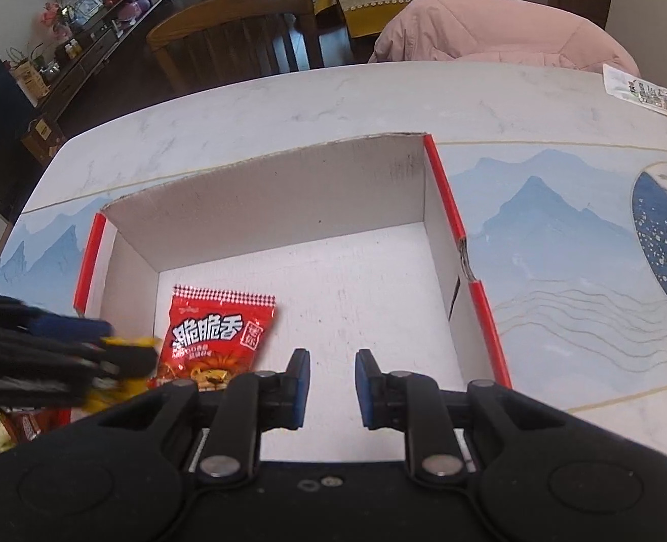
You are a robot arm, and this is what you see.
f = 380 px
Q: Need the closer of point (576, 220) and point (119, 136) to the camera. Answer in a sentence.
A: Looking at point (576, 220) and point (119, 136), the camera sits closer to point (576, 220).
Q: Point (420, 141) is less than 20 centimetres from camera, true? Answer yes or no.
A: No.
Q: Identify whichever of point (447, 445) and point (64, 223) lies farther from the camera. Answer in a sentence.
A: Comparing how far point (447, 445) and point (64, 223) are from the camera, the farther is point (64, 223).
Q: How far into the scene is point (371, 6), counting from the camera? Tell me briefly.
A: The picture puts point (371, 6) at a depth of 149.1 centimetres.
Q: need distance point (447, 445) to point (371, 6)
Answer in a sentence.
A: The vector from point (447, 445) to point (371, 6) has a length of 194.1 centimetres.
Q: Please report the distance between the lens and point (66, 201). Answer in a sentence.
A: In this image, the depth of point (66, 201) is roughly 47.8 centimetres.
